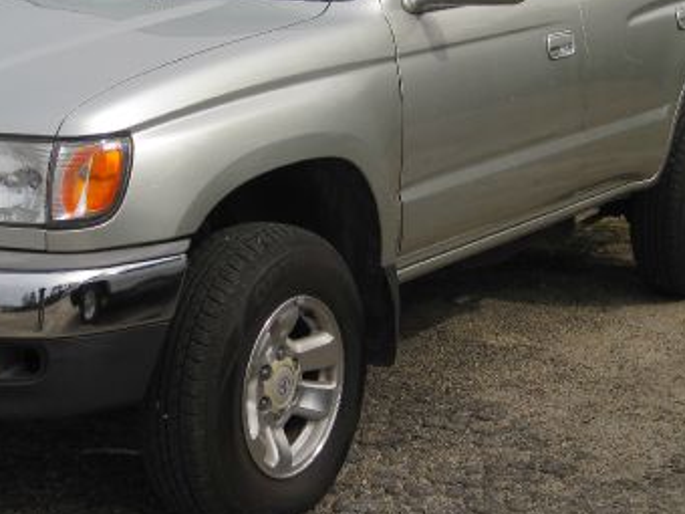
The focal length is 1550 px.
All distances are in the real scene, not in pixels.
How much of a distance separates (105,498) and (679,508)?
5.17 feet

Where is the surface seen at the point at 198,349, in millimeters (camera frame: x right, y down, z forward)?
(-343, 220, 3693)

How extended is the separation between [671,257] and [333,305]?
2.55 m

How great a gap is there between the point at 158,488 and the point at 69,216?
2.50 feet

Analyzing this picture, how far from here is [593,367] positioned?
18.3 ft

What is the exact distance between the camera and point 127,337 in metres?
3.56

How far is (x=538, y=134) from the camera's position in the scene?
16.9 ft

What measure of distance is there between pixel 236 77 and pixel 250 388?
0.78m

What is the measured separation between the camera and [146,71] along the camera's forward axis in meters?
3.73

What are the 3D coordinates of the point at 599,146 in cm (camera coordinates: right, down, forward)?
(91, -39, 553)

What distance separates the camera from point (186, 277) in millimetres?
3766

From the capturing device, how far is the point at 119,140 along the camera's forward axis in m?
3.54

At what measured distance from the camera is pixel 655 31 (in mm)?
5805

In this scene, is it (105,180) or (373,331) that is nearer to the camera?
(105,180)

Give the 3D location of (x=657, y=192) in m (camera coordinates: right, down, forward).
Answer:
(1.26, -0.26, 6.23)

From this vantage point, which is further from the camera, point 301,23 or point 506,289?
point 506,289

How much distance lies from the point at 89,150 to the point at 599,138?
251 cm

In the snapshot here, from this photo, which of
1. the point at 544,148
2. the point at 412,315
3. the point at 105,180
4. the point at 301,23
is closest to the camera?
the point at 105,180

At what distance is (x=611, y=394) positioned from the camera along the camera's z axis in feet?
17.4

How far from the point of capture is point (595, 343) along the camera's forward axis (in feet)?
19.3

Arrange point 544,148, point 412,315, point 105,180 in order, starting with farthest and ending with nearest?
point 412,315 → point 544,148 → point 105,180

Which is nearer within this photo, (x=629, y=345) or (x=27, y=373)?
(x=27, y=373)

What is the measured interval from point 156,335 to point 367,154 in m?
0.95
